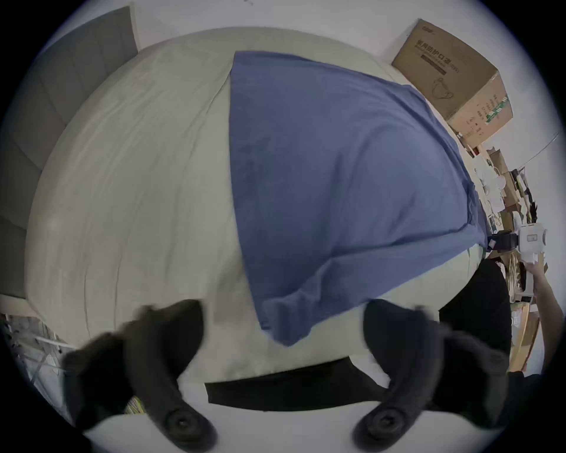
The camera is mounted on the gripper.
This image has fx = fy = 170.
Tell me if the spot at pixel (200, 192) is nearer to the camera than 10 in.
Yep.
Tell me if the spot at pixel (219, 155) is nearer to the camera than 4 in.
Nope.
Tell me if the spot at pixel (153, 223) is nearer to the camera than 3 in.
Nope.
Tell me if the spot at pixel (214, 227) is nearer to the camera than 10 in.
Yep.
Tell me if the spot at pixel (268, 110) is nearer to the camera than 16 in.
Yep.
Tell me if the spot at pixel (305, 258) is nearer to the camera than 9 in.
Yep.
